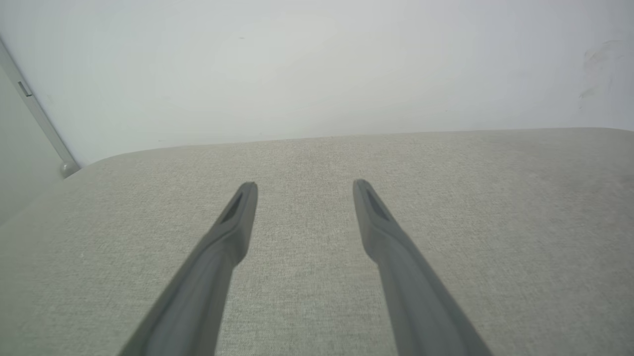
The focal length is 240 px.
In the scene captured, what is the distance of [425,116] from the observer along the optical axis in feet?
2.014

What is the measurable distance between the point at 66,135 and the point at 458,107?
105.0 cm

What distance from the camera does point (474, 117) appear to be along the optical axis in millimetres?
618

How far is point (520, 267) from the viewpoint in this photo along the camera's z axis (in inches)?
7.64

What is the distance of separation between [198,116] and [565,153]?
2.391 feet

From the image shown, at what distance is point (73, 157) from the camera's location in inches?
26.67

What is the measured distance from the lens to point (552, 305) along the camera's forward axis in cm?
16.8

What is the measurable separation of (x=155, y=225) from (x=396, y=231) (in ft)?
0.890

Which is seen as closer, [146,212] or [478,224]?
[478,224]

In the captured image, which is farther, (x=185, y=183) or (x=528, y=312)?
(x=185, y=183)

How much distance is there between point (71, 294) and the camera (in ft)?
0.632

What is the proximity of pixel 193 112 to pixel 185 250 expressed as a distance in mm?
474

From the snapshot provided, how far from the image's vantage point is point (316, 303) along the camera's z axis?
0.181m

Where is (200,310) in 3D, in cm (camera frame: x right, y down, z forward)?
(-3.0, 3.6, 6.1)

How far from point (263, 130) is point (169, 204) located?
374 millimetres

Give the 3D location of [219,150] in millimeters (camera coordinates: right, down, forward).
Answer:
(-169, -32, 419)

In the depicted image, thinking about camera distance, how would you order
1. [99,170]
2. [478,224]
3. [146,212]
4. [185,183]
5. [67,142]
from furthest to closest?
[67,142]
[99,170]
[185,183]
[146,212]
[478,224]

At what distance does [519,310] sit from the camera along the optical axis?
168 millimetres

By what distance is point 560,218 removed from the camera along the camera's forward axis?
235 millimetres

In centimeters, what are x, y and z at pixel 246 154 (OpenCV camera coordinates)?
(-11.4, -2.3, 39.2)

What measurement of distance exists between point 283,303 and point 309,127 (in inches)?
19.32

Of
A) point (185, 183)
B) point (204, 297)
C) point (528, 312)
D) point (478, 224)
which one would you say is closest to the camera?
point (204, 297)

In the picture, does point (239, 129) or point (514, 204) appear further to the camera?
point (239, 129)
